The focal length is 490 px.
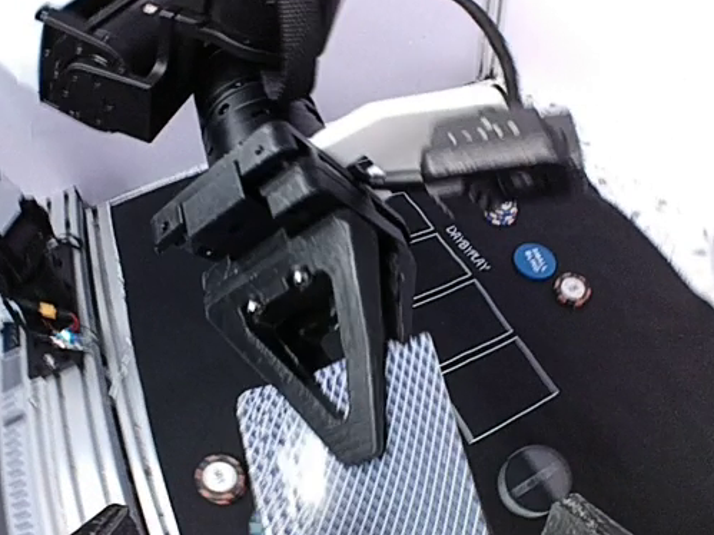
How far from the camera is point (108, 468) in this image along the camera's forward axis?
370 mm

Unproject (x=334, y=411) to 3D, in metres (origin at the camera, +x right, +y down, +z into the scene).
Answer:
(-0.007, 0.047, 0.155)

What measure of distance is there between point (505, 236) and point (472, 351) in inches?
6.27

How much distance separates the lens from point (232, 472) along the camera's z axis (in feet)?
1.194

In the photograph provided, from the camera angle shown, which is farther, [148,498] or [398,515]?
[148,498]

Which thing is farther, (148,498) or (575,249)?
(575,249)

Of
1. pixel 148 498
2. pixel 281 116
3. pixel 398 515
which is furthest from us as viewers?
pixel 148 498

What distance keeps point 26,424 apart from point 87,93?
1.209 feet

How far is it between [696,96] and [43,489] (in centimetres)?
84.8

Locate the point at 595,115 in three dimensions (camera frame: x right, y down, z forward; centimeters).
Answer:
(36.9, -23.6, 66.7)

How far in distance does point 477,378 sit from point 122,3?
395 millimetres

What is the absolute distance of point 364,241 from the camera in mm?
155

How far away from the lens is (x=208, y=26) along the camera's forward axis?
182mm

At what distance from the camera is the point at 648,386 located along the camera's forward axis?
1.338 ft

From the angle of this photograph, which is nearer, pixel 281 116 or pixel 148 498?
pixel 281 116

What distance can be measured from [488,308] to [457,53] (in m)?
0.533

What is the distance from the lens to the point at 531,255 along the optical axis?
51.6 centimetres

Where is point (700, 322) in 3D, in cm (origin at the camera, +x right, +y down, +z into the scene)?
(38.6, 5.8, 45.2)

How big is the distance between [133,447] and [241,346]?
12.03 inches

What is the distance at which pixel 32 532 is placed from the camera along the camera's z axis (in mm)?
322

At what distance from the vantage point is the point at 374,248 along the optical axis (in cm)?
15.9

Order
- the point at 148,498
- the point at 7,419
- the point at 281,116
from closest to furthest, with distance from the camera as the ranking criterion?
the point at 281,116 → the point at 148,498 → the point at 7,419

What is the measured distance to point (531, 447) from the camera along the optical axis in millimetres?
377
